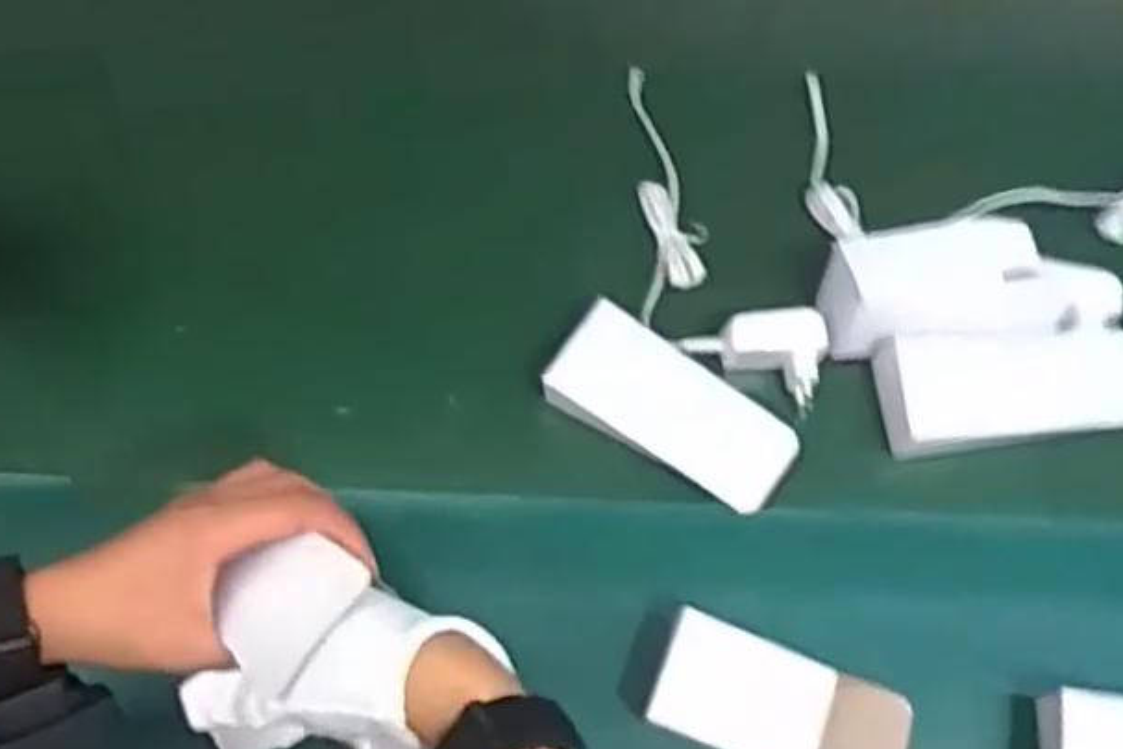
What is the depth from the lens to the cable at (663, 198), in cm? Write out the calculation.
Edges: (634, 65), (648, 326)
Actual size across the view ≈ 17.4 cm
Apparent size = √((648 − 634)² + (326 − 65)²) = 261 px
Focal length ≈ 1150 px
Distance = focal length × actual size / apparent size = 1150 × 17.4 / 261 = 76.7 cm
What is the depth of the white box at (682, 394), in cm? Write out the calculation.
Edges: (566, 341), (776, 489)
Actual size across the view ≈ 15.4 cm
Apparent size = √((776 − 566)² + (489 − 341)²) = 257 px
Distance = focal length × actual size / apparent size = 1150 × 15.4 / 257 = 68.9 cm
